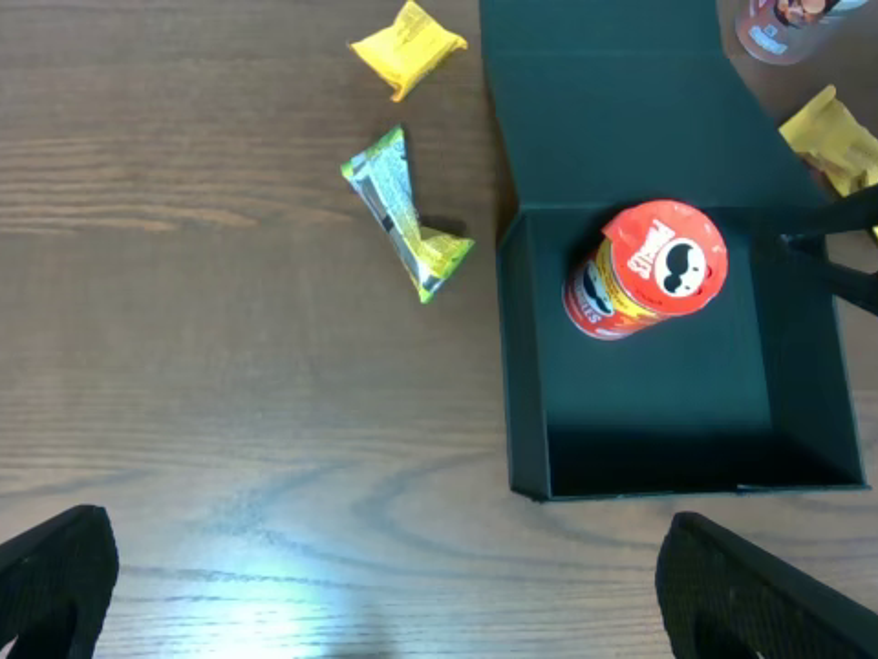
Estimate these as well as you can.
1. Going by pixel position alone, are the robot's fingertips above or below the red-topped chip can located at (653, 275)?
below
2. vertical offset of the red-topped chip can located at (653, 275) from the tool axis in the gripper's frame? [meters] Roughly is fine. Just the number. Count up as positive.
-0.05
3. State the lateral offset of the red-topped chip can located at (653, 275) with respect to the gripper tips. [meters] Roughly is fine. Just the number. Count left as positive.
-0.16
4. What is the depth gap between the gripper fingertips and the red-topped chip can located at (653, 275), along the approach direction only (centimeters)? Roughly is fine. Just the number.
26
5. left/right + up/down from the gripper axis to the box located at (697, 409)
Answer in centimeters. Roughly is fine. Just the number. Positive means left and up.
[-23, -17]
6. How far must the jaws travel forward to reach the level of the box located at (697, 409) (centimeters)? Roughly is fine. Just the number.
29
